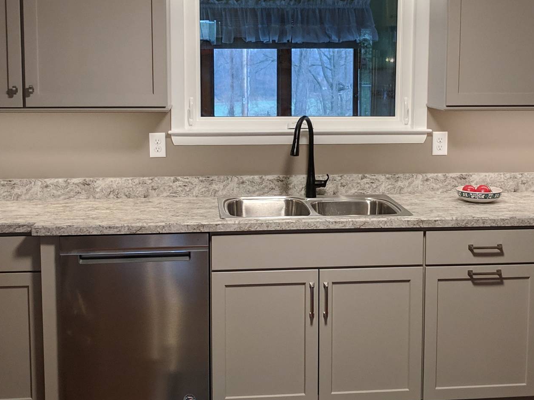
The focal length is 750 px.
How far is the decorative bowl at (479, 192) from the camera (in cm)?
334.0
